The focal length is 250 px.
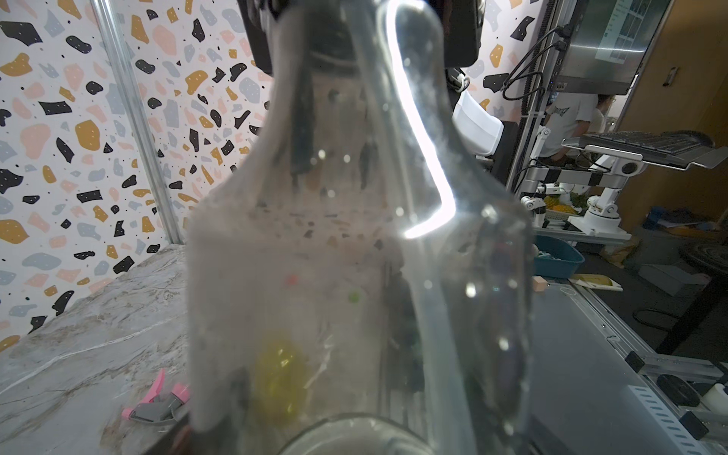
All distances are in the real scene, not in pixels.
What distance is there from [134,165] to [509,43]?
1.00 meters

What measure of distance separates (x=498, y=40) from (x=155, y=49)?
2.722 ft

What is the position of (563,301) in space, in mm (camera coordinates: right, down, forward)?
(550, 161, 686)

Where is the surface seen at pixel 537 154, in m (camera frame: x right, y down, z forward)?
(0.417, -0.181, 0.596)

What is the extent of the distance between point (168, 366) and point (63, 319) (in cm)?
30.6

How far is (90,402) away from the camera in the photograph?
409mm

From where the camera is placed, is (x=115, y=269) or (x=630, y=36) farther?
(x=115, y=269)

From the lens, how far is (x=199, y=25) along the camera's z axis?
0.62 metres

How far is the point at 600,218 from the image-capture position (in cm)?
98.0

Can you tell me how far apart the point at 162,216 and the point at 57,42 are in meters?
0.43

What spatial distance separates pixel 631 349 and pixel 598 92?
0.51 meters

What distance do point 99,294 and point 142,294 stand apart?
0.10m

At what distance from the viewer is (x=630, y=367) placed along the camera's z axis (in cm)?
51.8

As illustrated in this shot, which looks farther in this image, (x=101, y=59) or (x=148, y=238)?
(x=148, y=238)

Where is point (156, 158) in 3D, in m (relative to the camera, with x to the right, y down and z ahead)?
(-0.613, -0.224, 0.767)

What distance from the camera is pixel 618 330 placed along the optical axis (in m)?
0.60

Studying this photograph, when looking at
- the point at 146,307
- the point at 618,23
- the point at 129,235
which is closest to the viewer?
the point at 618,23

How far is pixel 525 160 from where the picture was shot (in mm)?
603

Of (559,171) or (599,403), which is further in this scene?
(559,171)

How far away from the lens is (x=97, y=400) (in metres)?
0.41

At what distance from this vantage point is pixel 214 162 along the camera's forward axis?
2.501 ft

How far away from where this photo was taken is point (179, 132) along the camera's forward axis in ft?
2.41

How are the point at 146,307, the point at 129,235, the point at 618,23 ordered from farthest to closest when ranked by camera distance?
the point at 129,235 > the point at 146,307 > the point at 618,23
